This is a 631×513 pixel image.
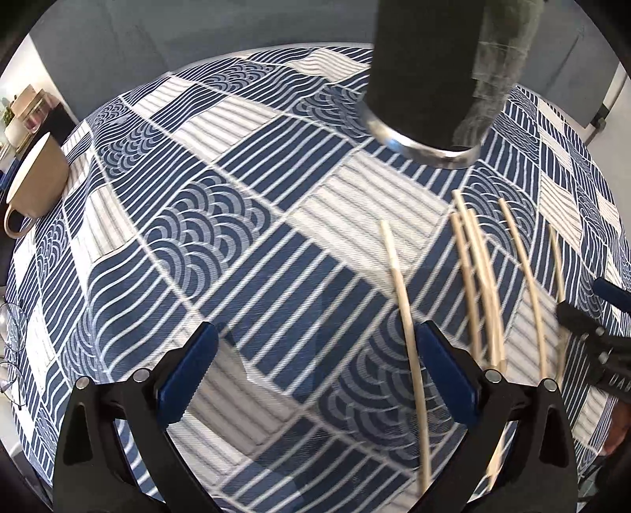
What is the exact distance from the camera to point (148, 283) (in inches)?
4.84

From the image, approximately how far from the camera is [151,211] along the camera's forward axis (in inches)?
5.64

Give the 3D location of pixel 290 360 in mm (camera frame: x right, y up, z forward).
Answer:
(-12, -50, 109)

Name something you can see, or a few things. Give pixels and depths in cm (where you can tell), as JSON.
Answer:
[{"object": "blue patterned tablecloth", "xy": [197, 237], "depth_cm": 13.4}, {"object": "tan mug", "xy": [36, 186]}]

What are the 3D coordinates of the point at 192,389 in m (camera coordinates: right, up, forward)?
(-0.048, -0.052, 0.076)

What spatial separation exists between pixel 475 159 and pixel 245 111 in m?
0.201

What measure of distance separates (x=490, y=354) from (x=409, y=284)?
0.067m

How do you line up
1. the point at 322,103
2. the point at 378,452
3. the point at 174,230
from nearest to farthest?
the point at 378,452 < the point at 174,230 < the point at 322,103

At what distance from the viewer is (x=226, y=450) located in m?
0.089

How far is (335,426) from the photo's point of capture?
0.096 m

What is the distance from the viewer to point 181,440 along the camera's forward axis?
3.49 inches

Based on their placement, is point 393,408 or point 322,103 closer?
point 393,408

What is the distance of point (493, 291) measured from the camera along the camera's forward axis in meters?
0.116

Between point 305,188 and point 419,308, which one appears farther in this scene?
point 305,188

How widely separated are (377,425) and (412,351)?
4.2 cm

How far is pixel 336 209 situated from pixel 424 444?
143mm

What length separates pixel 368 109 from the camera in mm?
163

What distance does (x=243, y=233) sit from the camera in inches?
5.30
